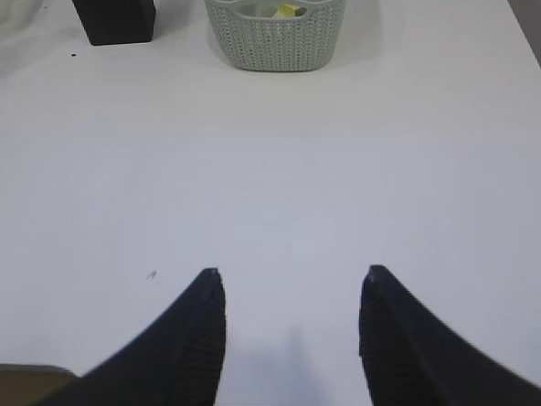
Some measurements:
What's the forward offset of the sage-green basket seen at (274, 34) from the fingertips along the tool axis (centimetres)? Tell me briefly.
The axial distance from the jaws to the sage-green basket seen at (274, 34) is 39.0cm.
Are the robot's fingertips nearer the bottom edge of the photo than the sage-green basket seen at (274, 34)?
Yes.
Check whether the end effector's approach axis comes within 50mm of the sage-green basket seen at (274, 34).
yes
